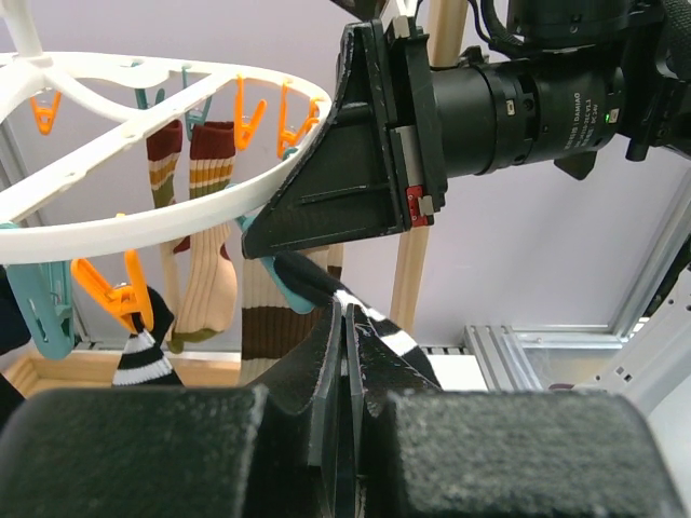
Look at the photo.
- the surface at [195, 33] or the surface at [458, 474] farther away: the surface at [195, 33]
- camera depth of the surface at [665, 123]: 8.6 inches
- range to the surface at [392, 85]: 7.8 inches
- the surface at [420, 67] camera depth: 7.6 inches
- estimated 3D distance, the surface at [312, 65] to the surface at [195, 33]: 5.9 inches
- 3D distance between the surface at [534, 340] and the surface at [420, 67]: 28.1 inches
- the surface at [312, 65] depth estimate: 21.7 inches
